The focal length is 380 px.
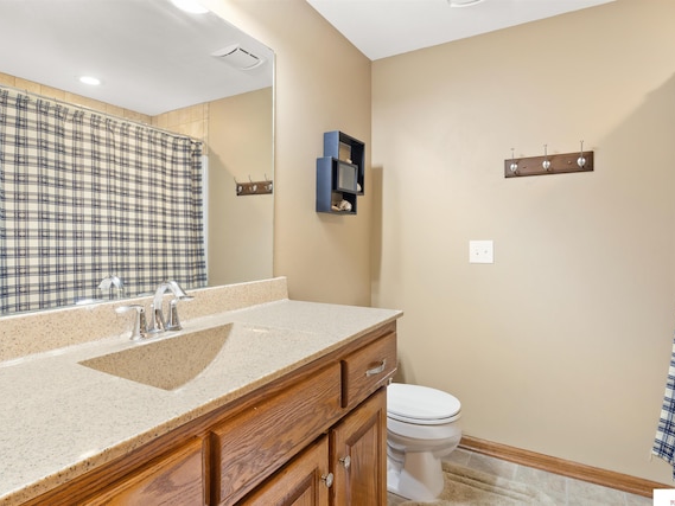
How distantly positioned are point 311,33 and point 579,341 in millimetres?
2013

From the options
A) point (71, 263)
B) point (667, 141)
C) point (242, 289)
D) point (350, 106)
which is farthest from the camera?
point (350, 106)

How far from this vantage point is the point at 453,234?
217 centimetres

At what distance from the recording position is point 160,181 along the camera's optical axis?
123cm

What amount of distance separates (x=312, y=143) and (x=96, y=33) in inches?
38.3

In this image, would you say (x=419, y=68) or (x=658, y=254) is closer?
(x=658, y=254)

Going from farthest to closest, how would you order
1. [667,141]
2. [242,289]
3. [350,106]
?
[350,106]
[667,141]
[242,289]

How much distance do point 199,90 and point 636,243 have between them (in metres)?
1.99

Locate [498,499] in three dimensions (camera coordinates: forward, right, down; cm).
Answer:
(172, 73, 111)

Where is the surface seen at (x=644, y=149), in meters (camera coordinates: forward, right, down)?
(1.75, 1.42, -0.48)

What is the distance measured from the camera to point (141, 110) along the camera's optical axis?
1.16 metres

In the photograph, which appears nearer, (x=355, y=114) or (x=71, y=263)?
(x=71, y=263)

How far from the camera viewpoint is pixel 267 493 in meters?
0.76

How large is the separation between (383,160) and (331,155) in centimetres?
59

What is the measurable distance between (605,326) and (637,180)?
70 cm

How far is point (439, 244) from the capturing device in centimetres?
222

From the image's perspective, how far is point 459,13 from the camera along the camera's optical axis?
74.8 inches

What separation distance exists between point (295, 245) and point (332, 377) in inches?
34.3

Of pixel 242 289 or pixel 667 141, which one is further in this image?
pixel 667 141

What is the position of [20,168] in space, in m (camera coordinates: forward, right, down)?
(0.90, -0.74, -0.20)

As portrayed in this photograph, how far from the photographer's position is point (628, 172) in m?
1.78

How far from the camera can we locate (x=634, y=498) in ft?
5.67

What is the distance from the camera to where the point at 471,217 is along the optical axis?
6.98 ft
